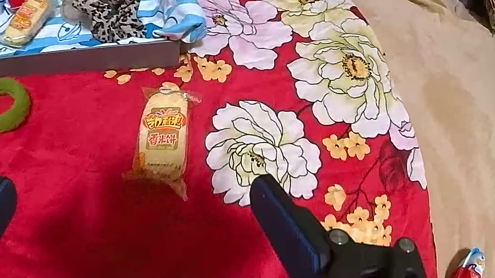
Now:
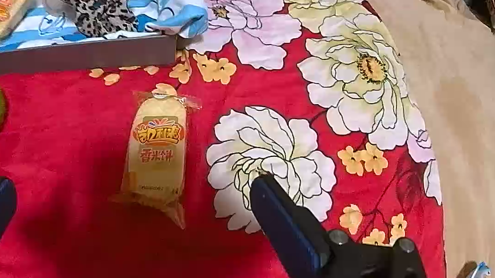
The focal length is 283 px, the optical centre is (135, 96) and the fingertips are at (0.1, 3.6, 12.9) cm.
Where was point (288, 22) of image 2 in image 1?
[280, 28]
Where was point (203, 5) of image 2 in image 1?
[202, 14]
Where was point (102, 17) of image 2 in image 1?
[115, 25]
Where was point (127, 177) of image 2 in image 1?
[137, 158]
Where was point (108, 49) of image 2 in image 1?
[120, 53]
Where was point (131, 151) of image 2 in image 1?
[141, 136]
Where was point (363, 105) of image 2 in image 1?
[347, 99]
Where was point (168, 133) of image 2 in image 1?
[172, 120]
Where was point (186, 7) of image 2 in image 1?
[187, 16]
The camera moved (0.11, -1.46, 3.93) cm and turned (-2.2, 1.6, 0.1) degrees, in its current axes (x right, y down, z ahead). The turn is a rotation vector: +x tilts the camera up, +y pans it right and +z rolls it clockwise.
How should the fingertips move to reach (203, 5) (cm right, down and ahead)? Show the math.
Match in image 1: (202, 14)
Lens distortion: small
Corrected for the turn = (202, 14) rotated by (2.2, -1.6, -0.1) degrees = (194, 3)
Disparity in x = 194 − 203 = -9 px, too small to triangulate
Depth ≈ 22.8 cm
Right of the camera ≈ 5.8 cm
Down from the camera ≈ -7.7 cm
Offset = (right, down, depth) − fingertips = (5.8, -7.7, 22.8) − (0.1, 3.6, 12.9) = (5.7, -11.3, 9.9) cm
If I closed now, would that point be between the fingertips? no
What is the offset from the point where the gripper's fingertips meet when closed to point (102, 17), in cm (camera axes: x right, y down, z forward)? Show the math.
Match in image 1: (115, 25)
Lens distortion: small
Corrected for the turn = (115, 25) rotated by (2.2, -1.6, -0.1) degrees = (107, 13)
Disparity in x = 107 − 102 = 5 px, too small to triangulate
Depth ≈ 27.0 cm
Right of the camera ≈ -3.2 cm
Down from the camera ≈ -7.8 cm
Offset = (right, down, depth) − fingertips = (-3.2, -7.8, 27.0) − (0.1, 3.6, 12.9) = (-3.3, -11.4, 14.1) cm
If I closed now, would that point be between the fingertips? no
